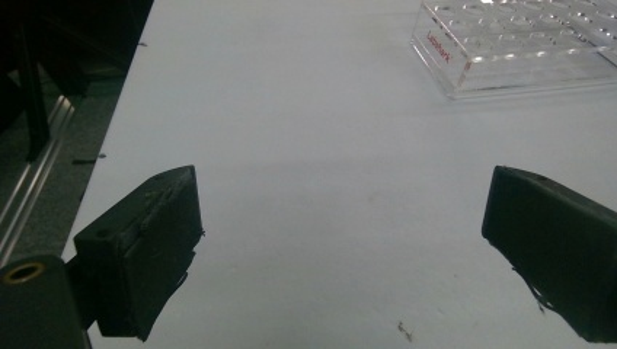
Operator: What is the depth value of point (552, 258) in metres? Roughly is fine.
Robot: 0.08 metres.
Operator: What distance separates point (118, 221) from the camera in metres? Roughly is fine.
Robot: Depth: 0.06 metres.
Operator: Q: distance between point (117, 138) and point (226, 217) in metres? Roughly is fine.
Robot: Just about 0.10 metres.
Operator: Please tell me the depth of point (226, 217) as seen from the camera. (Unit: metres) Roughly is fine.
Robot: Maybe 0.16 metres.
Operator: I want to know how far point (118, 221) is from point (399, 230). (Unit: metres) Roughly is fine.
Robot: Around 0.13 metres.
